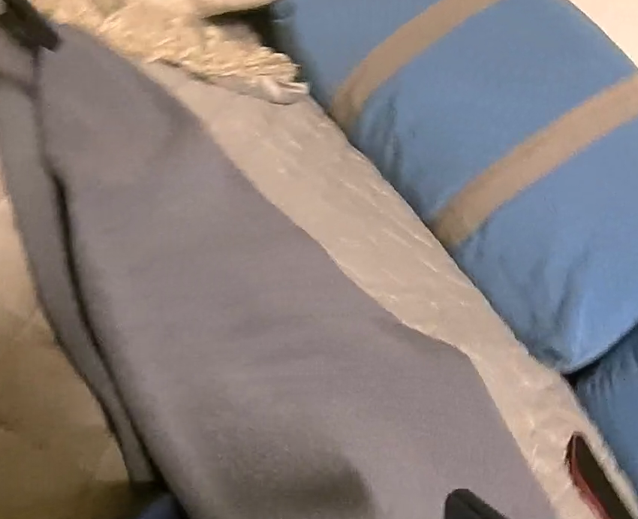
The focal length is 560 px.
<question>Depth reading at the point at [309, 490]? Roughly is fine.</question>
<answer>0.16 m</answer>
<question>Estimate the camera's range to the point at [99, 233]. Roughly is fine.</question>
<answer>0.20 m</answer>
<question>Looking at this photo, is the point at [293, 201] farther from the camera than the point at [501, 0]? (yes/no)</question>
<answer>no</answer>
